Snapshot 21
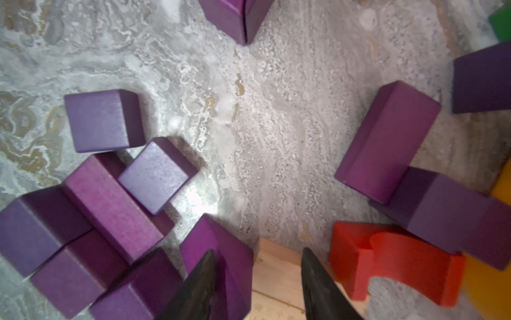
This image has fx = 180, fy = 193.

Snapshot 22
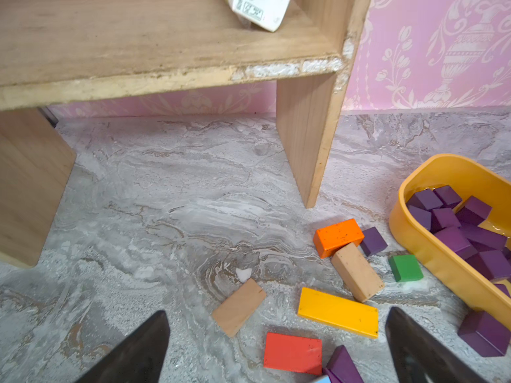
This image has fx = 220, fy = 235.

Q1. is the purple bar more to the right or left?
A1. right

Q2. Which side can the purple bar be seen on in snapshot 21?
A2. left

